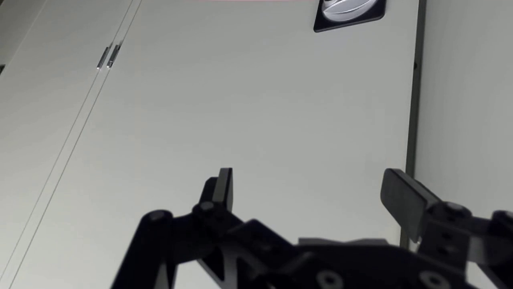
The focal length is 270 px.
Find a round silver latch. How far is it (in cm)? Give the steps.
Pixel: (339, 11)
Edge pixels: (322, 11), (367, 11)
Span in the image = 367 - 322 = 45 px
True span ~ 5.7 cm
Distance from the camera = focal length * true span / span in the image = 270 * 5.7 / 45 = 34.2 cm
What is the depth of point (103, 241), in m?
0.443
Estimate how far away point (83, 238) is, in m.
0.469
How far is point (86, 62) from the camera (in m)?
0.719
